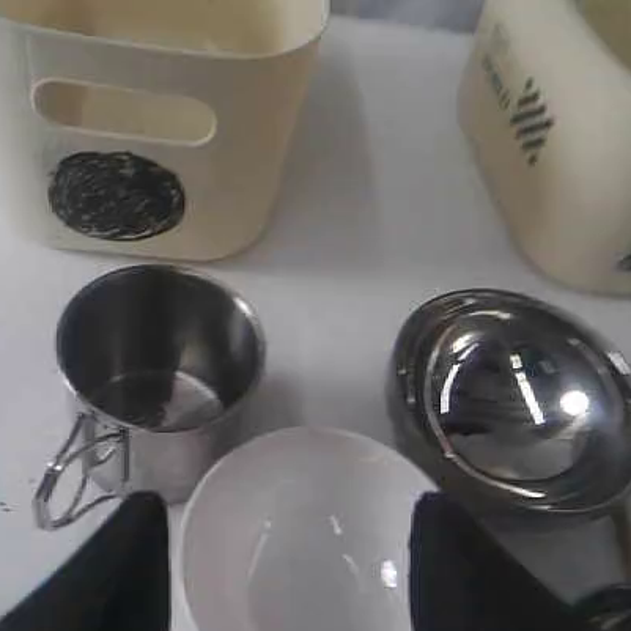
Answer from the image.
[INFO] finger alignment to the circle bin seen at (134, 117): left 8.6 cm, then up 3.6 cm
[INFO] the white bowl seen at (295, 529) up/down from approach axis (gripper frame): down 12.6 cm
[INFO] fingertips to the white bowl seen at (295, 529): 22.9 cm
